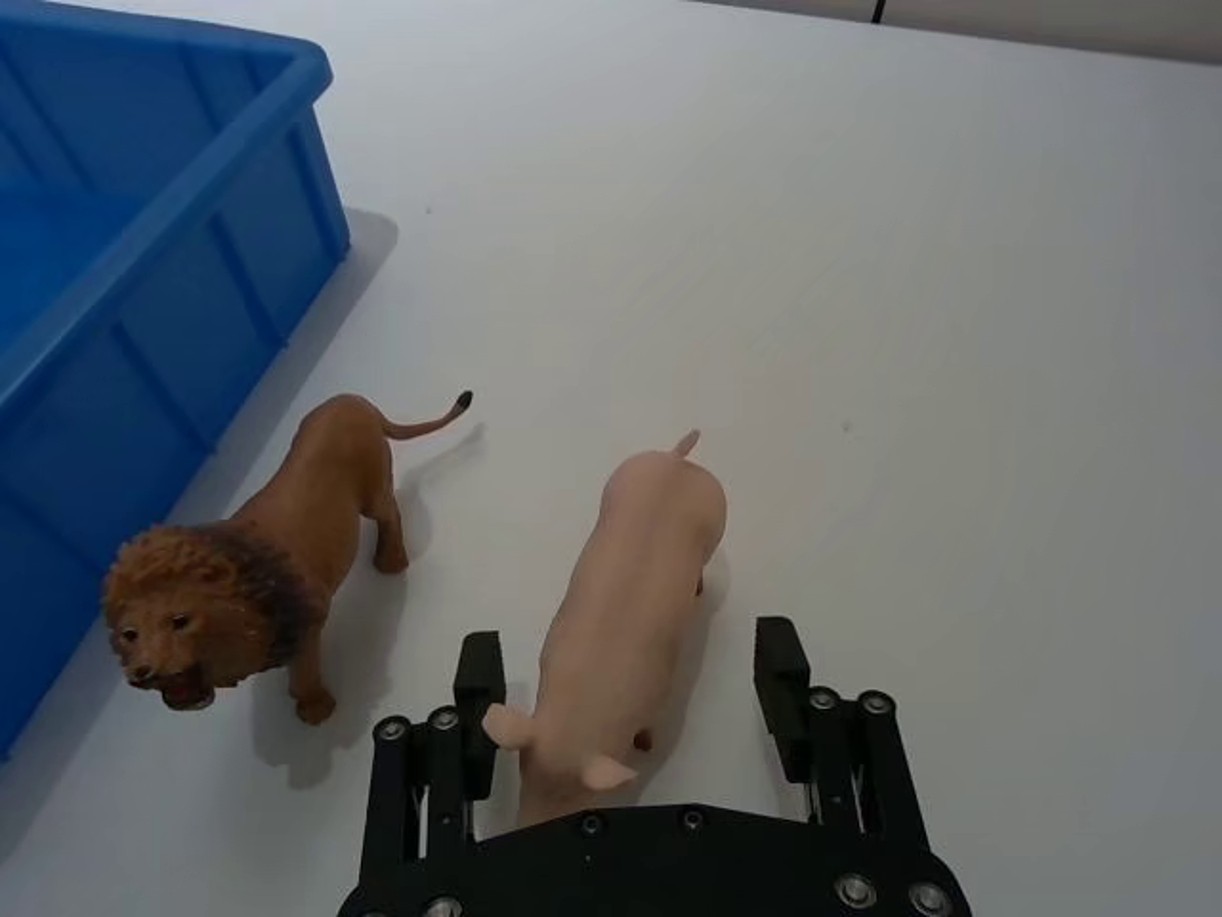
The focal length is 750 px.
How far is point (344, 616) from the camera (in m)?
0.20
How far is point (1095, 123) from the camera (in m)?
0.35
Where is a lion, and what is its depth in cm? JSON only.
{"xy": [258, 566], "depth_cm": 14.2}
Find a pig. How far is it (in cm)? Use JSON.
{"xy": [623, 574], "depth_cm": 16.1}
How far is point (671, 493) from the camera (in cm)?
17.2
